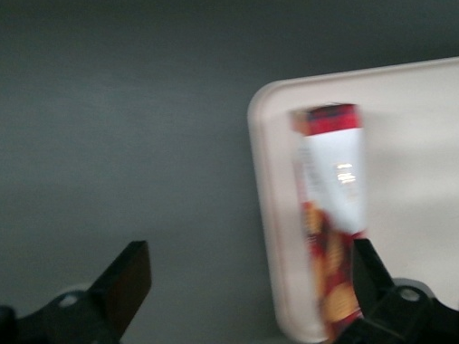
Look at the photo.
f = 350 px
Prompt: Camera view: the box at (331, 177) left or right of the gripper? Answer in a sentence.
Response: Compared with the jaws, the box at (331, 177) is off to the right.

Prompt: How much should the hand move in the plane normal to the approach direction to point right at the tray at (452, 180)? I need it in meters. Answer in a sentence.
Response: In the end effector's frame, pointing the fingers straight at the tray at (452, 180) calls for a shift of 0.192 meters to the right and 0.028 meters down.

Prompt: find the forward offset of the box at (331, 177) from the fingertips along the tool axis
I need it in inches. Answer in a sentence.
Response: The box at (331, 177) lies ahead of the gripper tips, along the gripper axis, by 3.3 inches.

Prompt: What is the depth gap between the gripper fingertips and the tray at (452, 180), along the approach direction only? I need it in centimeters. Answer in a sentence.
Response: The forward distance from the fingertips along the gripper's axis to the tray at (452, 180) is 18.5 centimeters.

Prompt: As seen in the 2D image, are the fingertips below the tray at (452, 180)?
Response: Yes.

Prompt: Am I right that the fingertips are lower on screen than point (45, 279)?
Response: No.

